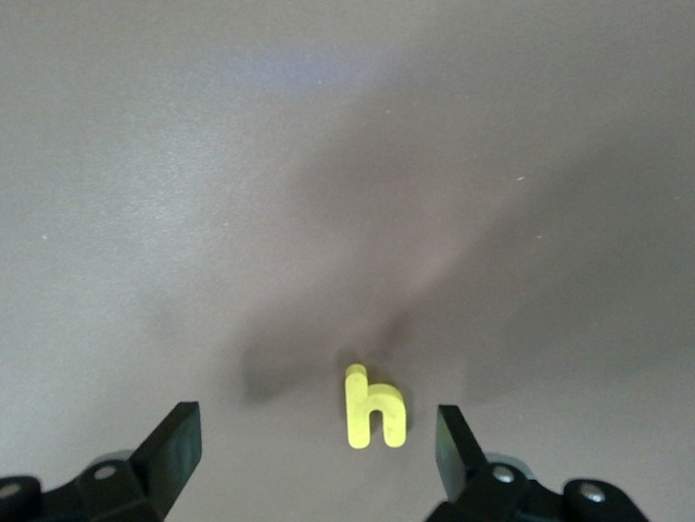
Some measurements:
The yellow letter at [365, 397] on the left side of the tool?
No.
